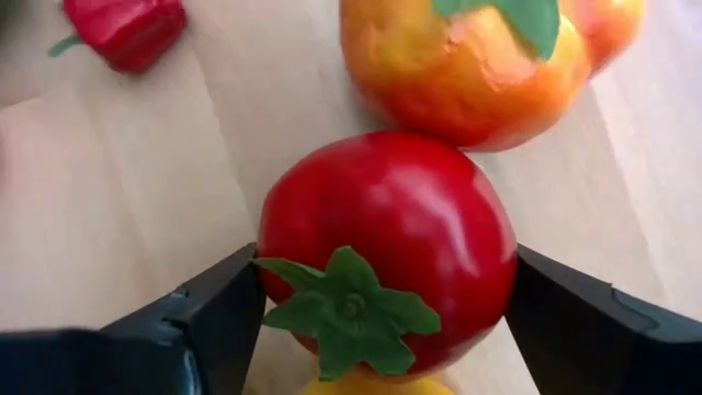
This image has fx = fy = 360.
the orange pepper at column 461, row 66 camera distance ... 0.077 m
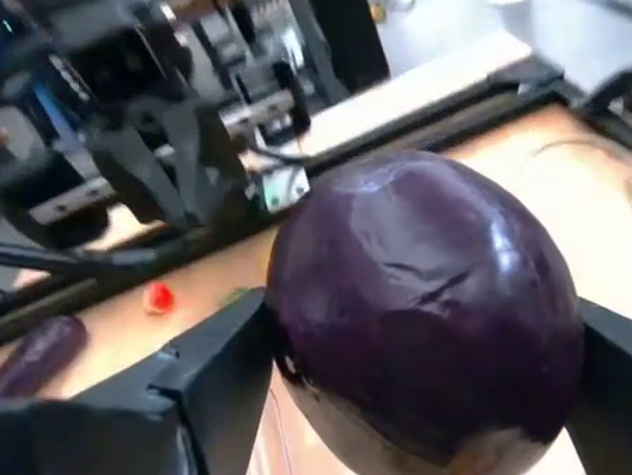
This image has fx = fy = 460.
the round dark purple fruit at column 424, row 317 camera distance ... 0.073 m
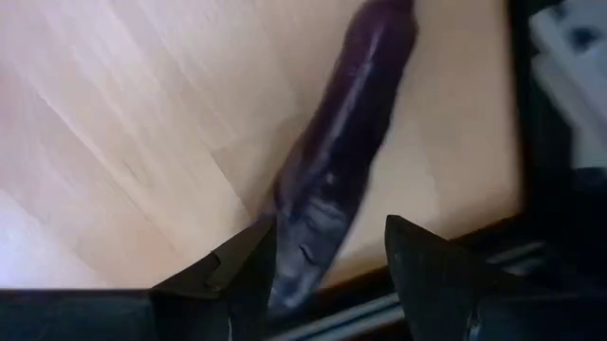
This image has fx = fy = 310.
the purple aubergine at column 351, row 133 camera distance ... 0.119 m
